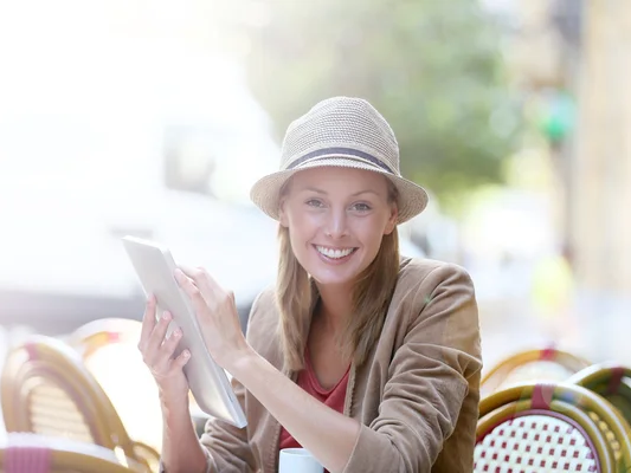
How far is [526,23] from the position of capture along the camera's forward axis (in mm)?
24497

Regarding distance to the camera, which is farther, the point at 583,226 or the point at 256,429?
the point at 583,226

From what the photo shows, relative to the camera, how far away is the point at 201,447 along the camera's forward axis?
7.31ft

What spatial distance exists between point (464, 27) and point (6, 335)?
12.9 metres

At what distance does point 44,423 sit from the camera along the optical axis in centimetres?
251

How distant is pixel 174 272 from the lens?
1.88 meters

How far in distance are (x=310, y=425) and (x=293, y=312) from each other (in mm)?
491

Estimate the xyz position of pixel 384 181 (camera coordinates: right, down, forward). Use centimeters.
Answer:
(14, -11, 218)

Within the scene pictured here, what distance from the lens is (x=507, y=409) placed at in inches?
97.6

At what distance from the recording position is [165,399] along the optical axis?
2137 millimetres

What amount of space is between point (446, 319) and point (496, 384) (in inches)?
41.6

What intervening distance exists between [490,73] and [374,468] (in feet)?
64.0

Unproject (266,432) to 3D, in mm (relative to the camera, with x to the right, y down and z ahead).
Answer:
(-99, 398, 2238)

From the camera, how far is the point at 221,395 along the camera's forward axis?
1.92m

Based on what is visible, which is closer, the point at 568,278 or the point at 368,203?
the point at 368,203

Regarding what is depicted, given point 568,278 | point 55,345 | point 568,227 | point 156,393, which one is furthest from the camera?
point 568,227

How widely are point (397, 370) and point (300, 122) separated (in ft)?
1.80

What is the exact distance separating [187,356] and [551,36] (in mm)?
23626

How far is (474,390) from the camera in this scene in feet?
6.95

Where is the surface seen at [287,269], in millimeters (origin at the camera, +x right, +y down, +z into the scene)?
(-61, 70, 2353)

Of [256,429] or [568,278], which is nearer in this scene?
[256,429]

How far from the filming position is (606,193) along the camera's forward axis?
1980 centimetres

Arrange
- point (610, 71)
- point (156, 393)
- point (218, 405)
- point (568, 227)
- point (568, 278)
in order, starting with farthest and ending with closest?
point (568, 227), point (610, 71), point (568, 278), point (156, 393), point (218, 405)
